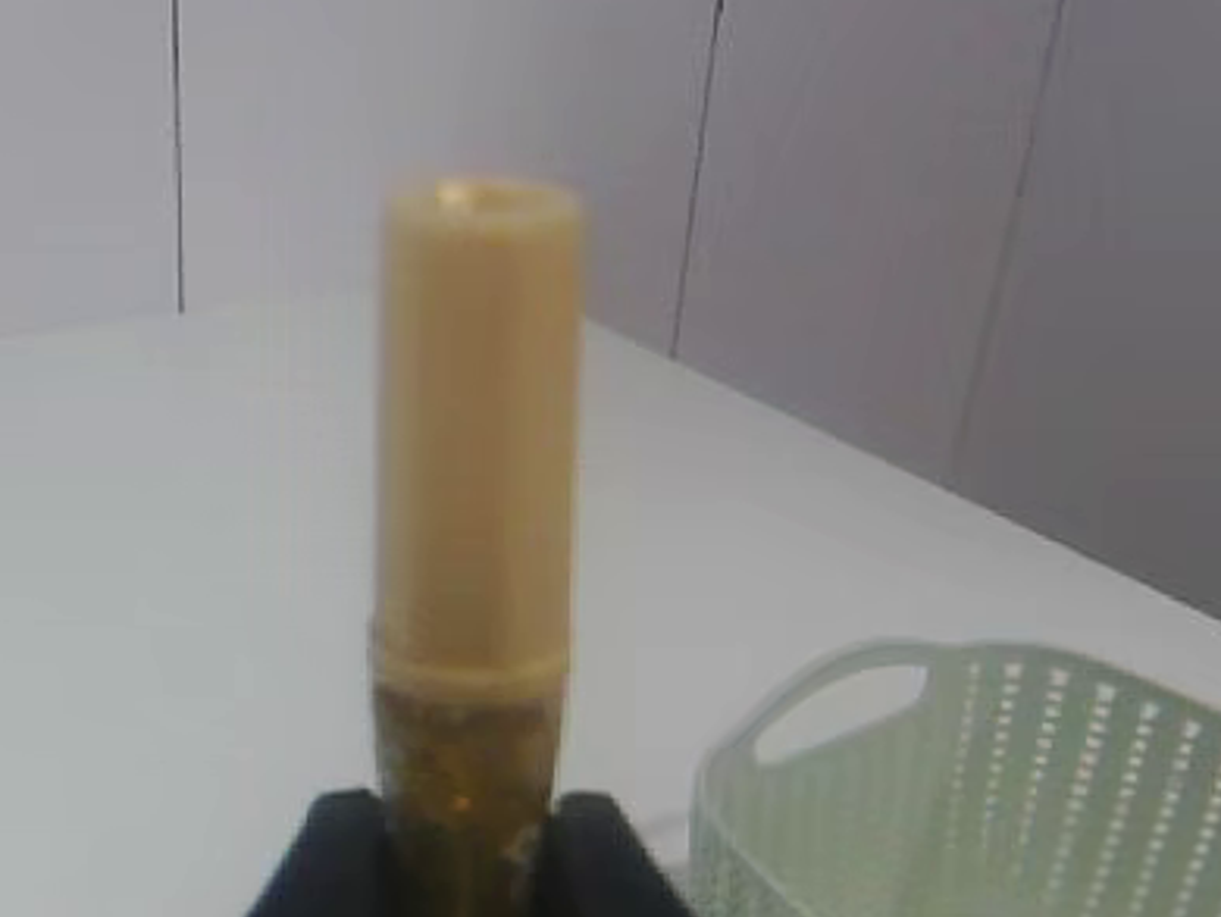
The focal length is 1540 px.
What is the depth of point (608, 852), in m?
0.106
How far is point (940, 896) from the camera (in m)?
0.457
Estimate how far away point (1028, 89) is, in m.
1.122
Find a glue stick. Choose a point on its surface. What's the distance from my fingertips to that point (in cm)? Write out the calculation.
Where the fingertips would meet: pixel (464, 902), depth: about 12.0 cm
Glue stick: pixel (474, 467), depth: about 9.9 cm
Forward = object depth - fingertip depth = 9.9 - 12.0 = -2.1 cm
Right of the fingertips: about 0.0 cm
Down from the fingertips: about -3.4 cm
Distance = sqrt(forward^2 + right^2 + down^2) = sqrt((-2.1)^2 + 0.0^2 + (-3.4)^2) = 4.0 cm
